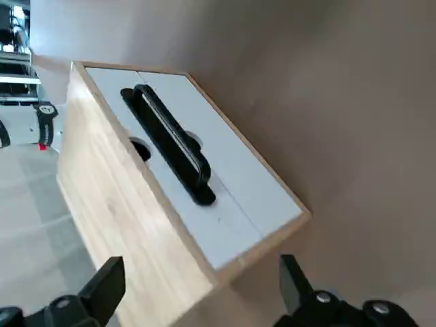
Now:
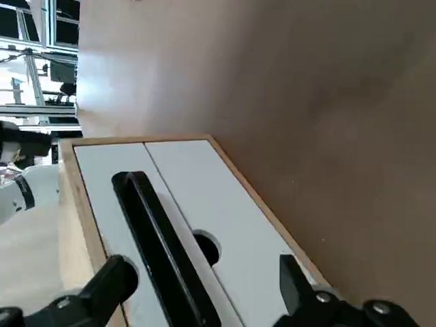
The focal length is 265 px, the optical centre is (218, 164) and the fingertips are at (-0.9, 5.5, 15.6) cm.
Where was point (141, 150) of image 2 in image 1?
[136, 76]
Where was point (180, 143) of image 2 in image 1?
[165, 75]
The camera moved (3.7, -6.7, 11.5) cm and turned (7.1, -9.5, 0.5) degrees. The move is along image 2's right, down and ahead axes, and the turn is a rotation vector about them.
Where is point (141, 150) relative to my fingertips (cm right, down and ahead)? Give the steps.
Match in image 1: (136, 76)
Lens distortion: small
Without the rotation = (136, 76) rotated by (-7.1, 9.5, -0.5) degrees = (183, 114)
Disparity in x = 183 - 141 = 42 px
Pixels from centre = 183 - 218 = -35 px
Depth = (focal length · move right - pixels from centre · move ahead) / disparity = (265 · 3.7 - (-35) · 11.5) / 42 = (980.5 - (-402.5)) / 42 = 1383 / 42 = 32.9 cm
Right of the camera = (x - centre x) · depth / focal length = (141 - 218) · 32.9 / 265 = -9.6 cm
Down from the camera = (y - centre y) · depth / focal length = (150 - 164) · 32.9 / 265 = -1.7 cm
Offset = (right, down, depth) - fingertips = (-9.6, -1.7, 32.9) - (-0.9, 5.5, 15.6) = (-8.7, -7.2, 17.3) cm
If I closed now, would that point be between the fingertips? no
